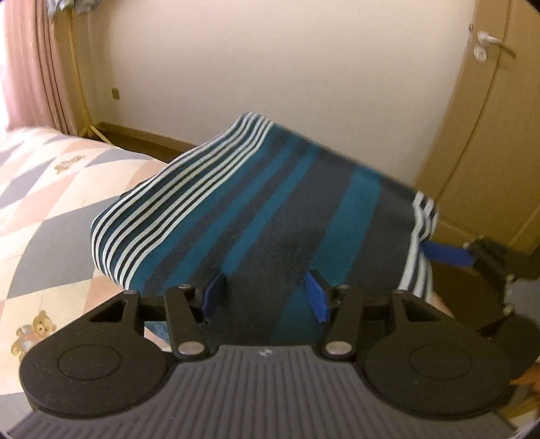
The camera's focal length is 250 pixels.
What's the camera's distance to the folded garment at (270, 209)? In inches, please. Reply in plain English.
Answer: The folded garment at (270, 209) sits about 7.2 inches away.
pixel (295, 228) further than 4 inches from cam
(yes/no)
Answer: Yes.
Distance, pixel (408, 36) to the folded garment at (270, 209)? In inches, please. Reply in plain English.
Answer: Estimated: 37.4 inches.
